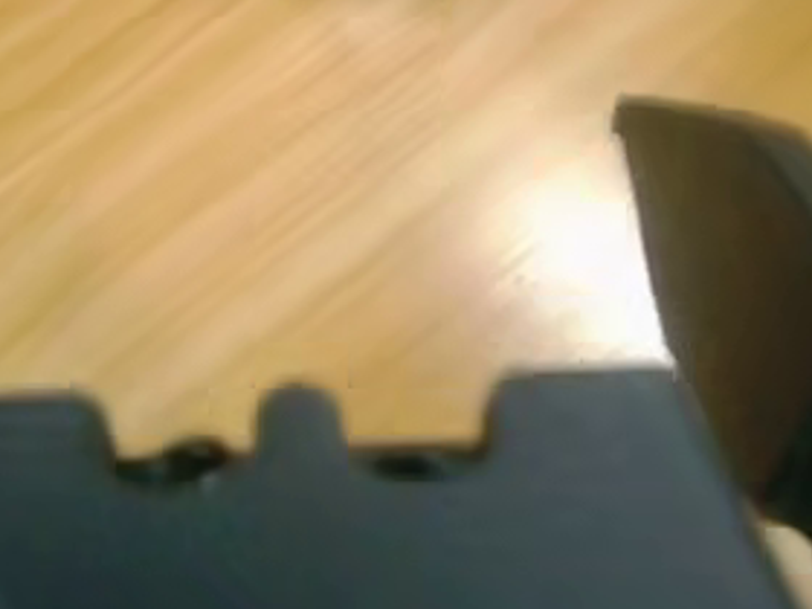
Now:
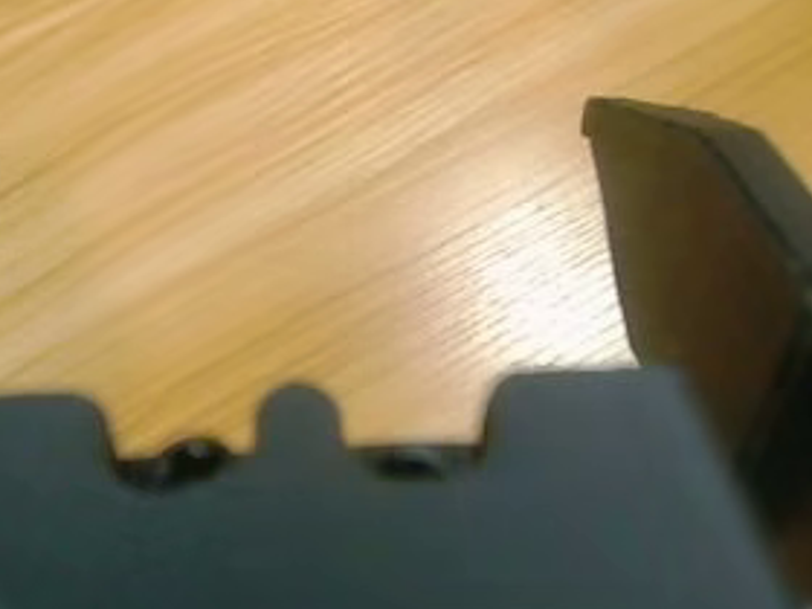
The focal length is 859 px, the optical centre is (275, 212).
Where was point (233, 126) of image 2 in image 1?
[207, 243]
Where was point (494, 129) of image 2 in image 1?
[463, 201]
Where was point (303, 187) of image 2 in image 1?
[283, 291]
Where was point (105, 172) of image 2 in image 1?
[92, 310]
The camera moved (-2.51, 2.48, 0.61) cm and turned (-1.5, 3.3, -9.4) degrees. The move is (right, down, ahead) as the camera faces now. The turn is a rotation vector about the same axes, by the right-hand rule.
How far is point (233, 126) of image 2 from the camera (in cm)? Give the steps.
In image 1: (207, 243)
Lens distortion: small
With the camera's turn undone = (207, 243) rotated by (1.5, -3.3, 9.4) degrees = (155, 205)
Parallax in y = 205 - 126 = 79 px
Pixels from centre = 205 - 212 = -7 px
Depth = (focal length * move down - pixels from centre * move ahead) / parallax = (859 * 2.48 - (-7) * 0.61) / 79 = (2130.32 - (-4.27)) / 79 = 2134.59 / 79 = 27.0 cm
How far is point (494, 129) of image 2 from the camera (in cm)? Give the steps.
In image 1: (463, 201)
Lens distortion: small
With the camera's turn undone = (463, 201) rotated by (1.5, -3.3, 9.4) degrees = (413, 205)
Parallax in x = 413 - 494 = -81 px
Pixels from centre = 413 - 275 = 138 px
Depth = (focal length * move right - pixels from centre * move ahead) / parallax = (859 * (-2.51) - 138 * 0.61) / (-81) = (-2156.09 - 84.18) / (-81) = -2240.27 / (-81) = 27.7 cm
